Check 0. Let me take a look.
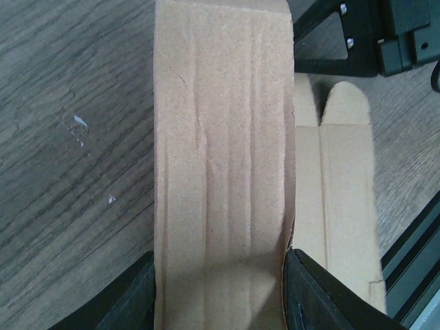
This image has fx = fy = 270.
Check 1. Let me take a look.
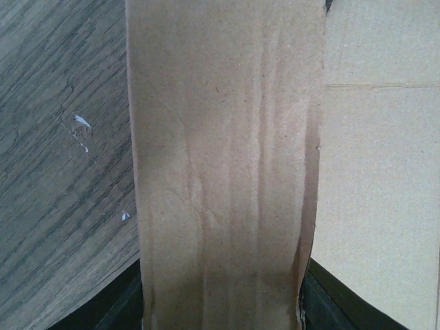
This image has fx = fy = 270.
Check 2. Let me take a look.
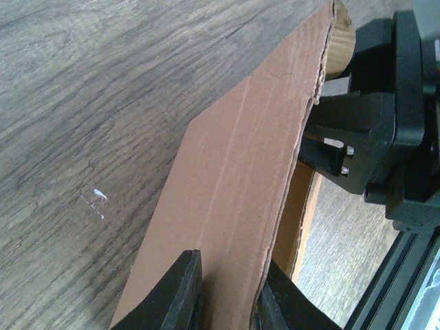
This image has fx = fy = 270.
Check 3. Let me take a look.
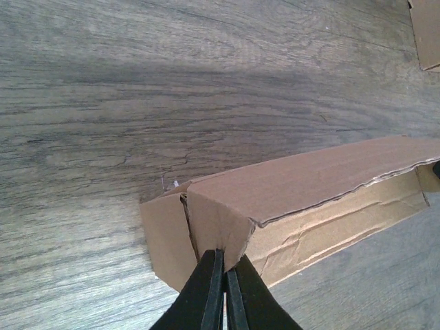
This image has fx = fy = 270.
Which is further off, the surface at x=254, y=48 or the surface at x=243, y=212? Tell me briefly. The surface at x=254, y=48.
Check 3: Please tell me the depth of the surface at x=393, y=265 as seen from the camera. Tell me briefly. The surface at x=393, y=265 sits about 12.5 inches away.
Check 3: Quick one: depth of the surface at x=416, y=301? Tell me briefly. The depth is 13.1 inches.
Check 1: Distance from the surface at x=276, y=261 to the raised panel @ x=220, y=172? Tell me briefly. It's about 1.2 inches.
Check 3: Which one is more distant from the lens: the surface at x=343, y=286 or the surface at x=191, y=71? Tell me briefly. The farther one is the surface at x=343, y=286.
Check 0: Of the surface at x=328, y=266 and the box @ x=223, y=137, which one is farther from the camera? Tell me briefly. The farther one is the surface at x=328, y=266.
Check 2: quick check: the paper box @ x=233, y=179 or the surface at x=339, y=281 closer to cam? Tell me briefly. The paper box @ x=233, y=179 is closer.
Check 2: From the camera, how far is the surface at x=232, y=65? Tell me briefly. 10.5 inches.
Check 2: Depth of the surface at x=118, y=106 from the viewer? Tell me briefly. Close to 8.7 inches.
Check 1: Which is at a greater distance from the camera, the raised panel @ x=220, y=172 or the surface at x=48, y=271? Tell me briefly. The surface at x=48, y=271 is deeper.
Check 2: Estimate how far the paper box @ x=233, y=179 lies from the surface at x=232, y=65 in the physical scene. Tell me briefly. About 7.5 inches apart.
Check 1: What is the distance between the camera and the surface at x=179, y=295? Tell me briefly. 2.9 inches or so.
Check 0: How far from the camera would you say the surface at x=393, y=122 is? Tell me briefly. Roughly 10.3 inches from the viewpoint.
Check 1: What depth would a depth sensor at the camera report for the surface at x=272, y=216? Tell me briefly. That's 2.9 inches.
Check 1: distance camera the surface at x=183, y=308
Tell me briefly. The depth is 2.9 inches.
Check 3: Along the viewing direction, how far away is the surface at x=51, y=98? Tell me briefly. Roughly 6.6 inches.
